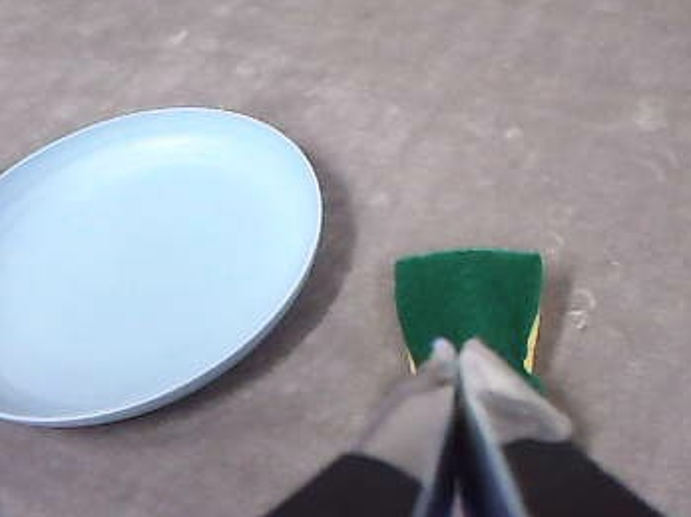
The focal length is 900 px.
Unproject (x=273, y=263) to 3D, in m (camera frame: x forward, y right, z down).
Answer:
(0.462, -0.036, 0.002)

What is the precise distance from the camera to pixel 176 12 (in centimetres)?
63.8

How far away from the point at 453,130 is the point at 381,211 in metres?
0.070

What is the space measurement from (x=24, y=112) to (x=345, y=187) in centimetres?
23.3

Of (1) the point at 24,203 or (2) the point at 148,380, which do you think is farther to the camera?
(1) the point at 24,203

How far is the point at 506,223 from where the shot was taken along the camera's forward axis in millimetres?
452

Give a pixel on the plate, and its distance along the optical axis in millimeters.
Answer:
(120, 265), 488 millimeters

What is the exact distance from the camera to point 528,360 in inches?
15.22

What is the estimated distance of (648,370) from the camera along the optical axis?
0.382 metres

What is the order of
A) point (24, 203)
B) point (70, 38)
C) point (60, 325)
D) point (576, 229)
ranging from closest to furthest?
point (576, 229) → point (60, 325) → point (24, 203) → point (70, 38)

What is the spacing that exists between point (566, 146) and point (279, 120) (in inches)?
6.83

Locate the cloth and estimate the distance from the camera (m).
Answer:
[472,307], 0.383 m

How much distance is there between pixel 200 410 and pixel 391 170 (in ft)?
0.539

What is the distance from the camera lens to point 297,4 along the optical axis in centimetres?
61.6

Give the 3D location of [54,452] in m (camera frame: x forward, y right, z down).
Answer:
(0.428, -0.127, 0.085)

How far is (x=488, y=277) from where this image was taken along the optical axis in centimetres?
39.0

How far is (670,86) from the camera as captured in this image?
48.9 cm

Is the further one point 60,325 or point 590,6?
point 590,6

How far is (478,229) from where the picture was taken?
0.454 meters
